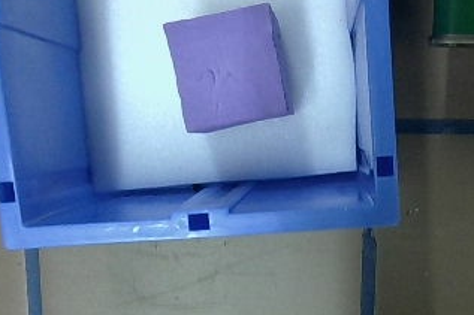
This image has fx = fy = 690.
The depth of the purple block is 40.2 cm.
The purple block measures 6.4 cm across.
